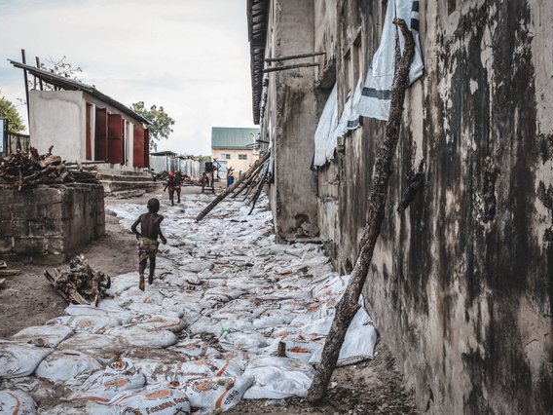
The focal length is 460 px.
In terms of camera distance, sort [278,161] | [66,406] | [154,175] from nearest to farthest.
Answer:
[66,406] < [278,161] < [154,175]

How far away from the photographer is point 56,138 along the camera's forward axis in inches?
537

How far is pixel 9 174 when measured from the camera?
6270 mm

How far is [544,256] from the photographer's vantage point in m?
1.50

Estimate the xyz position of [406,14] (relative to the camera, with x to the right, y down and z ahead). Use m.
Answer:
(0.84, -1.25, 3.00)

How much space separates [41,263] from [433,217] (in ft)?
18.2

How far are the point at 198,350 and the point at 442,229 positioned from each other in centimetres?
257

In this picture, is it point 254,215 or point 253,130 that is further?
point 253,130

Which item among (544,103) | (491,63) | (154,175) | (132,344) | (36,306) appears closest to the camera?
(544,103)

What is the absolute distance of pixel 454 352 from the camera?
229 centimetres

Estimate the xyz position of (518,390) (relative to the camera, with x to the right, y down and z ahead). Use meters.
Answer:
(0.87, 0.65, 1.66)

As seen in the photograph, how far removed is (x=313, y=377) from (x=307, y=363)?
0.37 meters

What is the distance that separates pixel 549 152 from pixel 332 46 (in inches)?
238

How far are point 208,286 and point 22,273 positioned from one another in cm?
240

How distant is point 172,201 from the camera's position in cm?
1458

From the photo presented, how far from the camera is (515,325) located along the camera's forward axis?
1696 mm

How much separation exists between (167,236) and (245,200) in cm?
592

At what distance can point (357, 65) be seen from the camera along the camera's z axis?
5.52 metres

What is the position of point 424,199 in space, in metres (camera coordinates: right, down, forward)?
(0.89, -0.05, 2.78)

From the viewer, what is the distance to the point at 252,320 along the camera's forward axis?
194 inches

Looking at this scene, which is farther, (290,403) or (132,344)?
(132,344)

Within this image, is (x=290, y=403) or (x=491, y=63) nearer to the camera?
(x=491, y=63)

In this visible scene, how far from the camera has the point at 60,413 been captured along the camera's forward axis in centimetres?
286
